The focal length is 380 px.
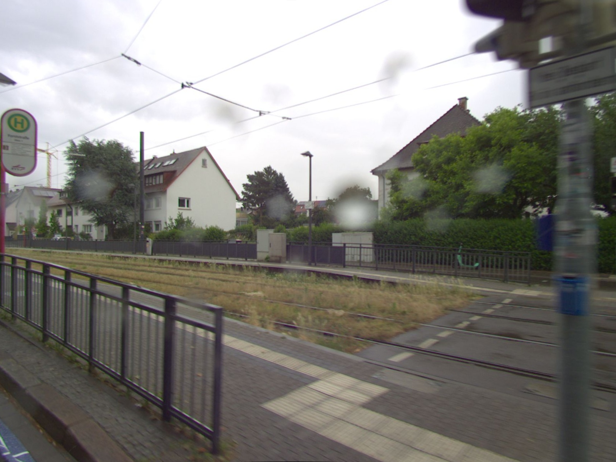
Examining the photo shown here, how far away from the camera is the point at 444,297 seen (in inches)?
383

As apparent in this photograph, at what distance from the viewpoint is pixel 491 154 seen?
19191mm

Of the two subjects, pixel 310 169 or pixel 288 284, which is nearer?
pixel 288 284

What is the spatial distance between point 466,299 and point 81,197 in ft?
146

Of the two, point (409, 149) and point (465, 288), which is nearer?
point (465, 288)

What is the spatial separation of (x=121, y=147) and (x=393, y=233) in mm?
38816

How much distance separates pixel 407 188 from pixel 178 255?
13.6 meters

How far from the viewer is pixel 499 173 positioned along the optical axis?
56.6ft

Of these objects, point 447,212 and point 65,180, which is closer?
point 447,212

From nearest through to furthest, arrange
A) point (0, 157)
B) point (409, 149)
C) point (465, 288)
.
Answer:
point (0, 157) < point (465, 288) < point (409, 149)

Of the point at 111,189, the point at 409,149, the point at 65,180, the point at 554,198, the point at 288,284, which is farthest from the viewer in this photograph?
the point at 65,180

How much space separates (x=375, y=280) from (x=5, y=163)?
936 cm

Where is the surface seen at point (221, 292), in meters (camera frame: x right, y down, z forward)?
(-2.39, 1.64, 10.44)

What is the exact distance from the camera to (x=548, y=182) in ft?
53.3

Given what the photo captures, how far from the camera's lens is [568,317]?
15.4m

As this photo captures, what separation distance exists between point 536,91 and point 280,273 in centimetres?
1215

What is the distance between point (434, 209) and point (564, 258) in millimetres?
6089

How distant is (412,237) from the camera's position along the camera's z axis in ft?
64.1

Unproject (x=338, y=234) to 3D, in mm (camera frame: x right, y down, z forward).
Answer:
(1752, 204, 22714)

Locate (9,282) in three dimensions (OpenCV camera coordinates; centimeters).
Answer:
(-445, 75, 556)

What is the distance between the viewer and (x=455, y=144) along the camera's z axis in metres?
21.0

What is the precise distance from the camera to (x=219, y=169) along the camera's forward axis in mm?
49439

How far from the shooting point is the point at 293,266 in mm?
16626
